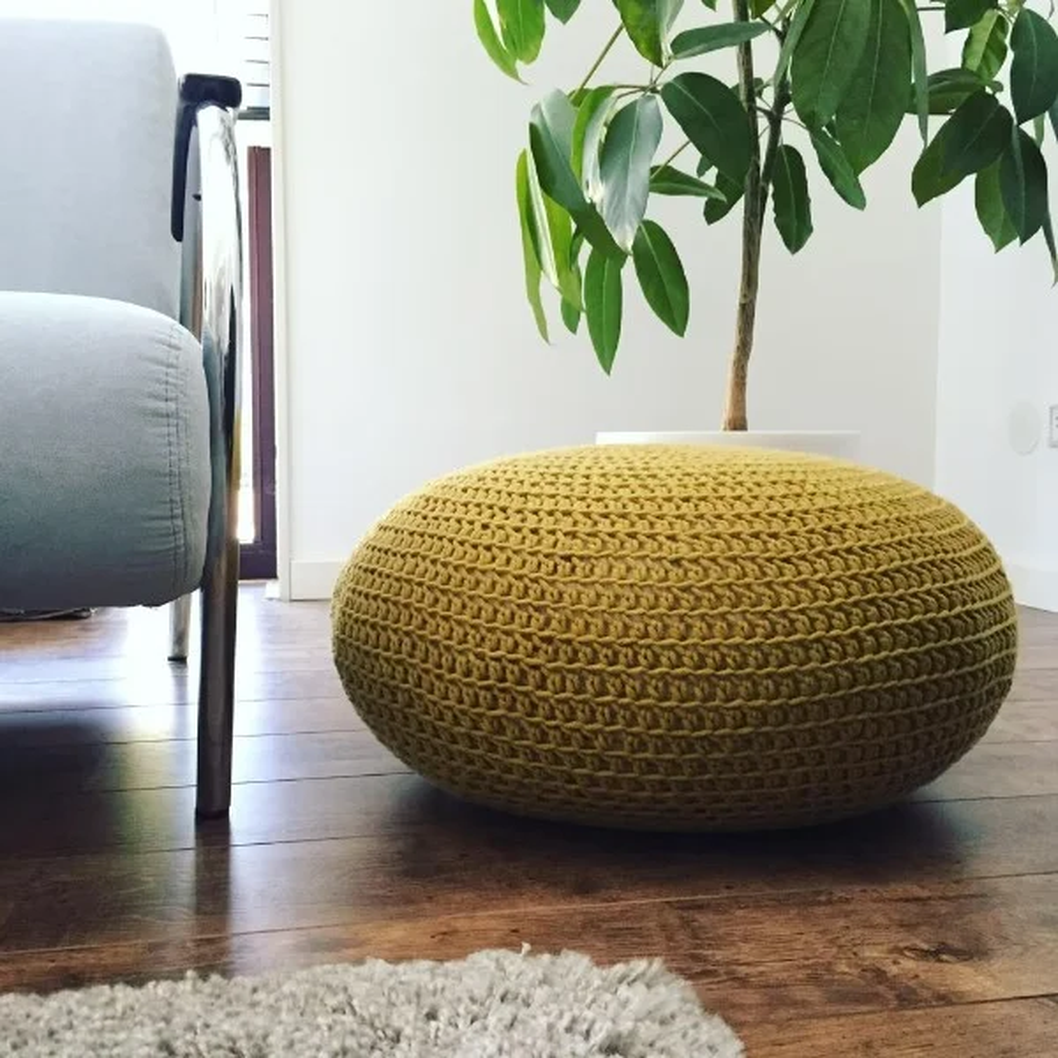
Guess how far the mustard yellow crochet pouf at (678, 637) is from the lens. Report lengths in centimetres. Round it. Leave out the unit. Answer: 144
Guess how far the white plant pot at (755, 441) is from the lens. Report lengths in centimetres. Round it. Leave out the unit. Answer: 204
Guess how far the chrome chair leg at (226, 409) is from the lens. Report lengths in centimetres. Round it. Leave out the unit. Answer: 155
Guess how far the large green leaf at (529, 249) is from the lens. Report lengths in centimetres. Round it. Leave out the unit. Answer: 215
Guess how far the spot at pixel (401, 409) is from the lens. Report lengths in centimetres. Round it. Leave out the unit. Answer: 286
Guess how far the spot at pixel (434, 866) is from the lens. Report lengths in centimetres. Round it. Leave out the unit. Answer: 147
